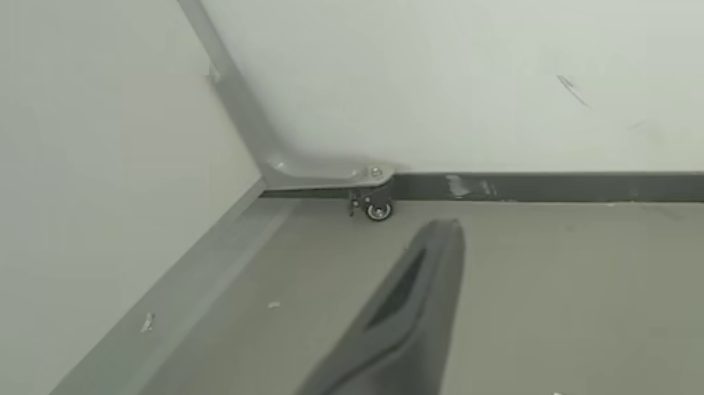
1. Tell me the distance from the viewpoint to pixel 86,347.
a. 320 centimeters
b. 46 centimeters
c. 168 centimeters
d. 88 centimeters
d
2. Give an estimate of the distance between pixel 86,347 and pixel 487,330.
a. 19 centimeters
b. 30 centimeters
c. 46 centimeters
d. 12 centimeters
c
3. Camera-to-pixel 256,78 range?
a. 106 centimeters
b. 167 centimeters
a
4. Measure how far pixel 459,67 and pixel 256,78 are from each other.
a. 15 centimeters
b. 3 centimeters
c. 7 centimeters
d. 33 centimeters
d
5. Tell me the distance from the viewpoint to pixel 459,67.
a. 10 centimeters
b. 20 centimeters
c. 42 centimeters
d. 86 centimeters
d
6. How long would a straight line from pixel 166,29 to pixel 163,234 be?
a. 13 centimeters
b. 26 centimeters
b
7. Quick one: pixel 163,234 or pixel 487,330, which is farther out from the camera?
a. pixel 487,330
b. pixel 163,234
b
